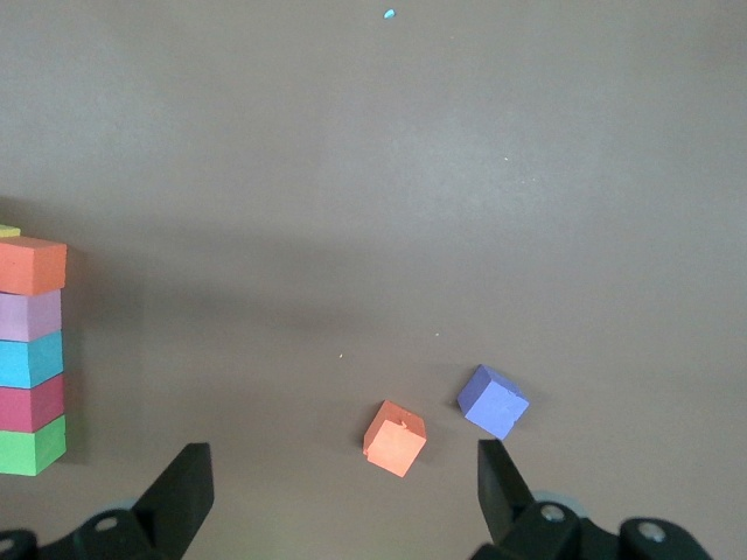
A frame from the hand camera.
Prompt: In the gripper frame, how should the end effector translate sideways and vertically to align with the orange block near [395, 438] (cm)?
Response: Move the gripper 3.8 centimetres right and 18.1 centimetres down.

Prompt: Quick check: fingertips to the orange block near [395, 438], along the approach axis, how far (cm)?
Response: Looks like 38.0 centimetres.

